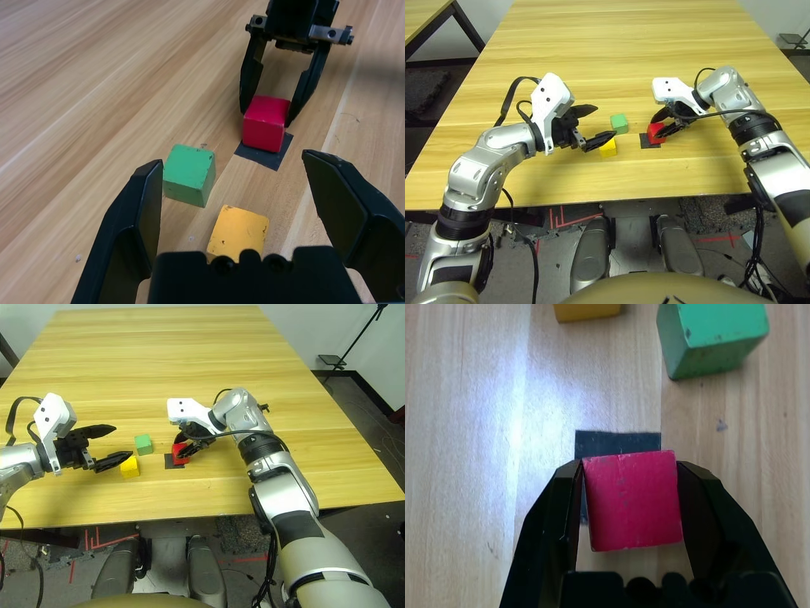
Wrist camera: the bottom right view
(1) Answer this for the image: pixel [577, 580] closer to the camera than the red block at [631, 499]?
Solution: Yes
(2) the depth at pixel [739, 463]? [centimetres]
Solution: 16 centimetres
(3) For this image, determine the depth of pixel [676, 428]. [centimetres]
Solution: 17 centimetres
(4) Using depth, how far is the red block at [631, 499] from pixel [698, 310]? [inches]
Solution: 4 inches
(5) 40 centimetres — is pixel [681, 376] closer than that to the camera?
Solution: Yes
